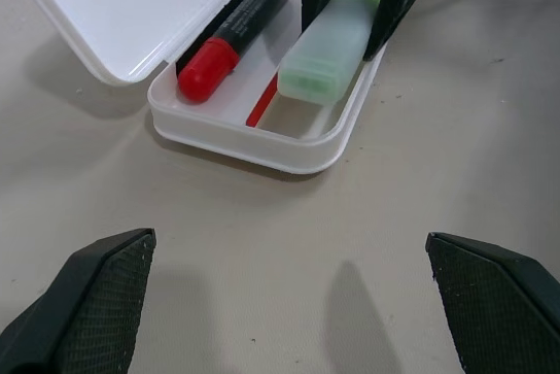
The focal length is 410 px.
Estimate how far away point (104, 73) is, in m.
0.167
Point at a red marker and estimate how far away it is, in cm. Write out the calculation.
Position in the image: (214, 62)
Opposite edges: (225, 21), (250, 43)
Size in the image = √((250 - 225)² + (43 - 21)²) = 33 px
Actual size ≈ 1.6 cm
Distance = focal length × actual size / size in the image = 410 × 1.6 / 33 = 19.9 cm
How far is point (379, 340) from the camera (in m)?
0.125
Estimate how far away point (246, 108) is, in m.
0.185
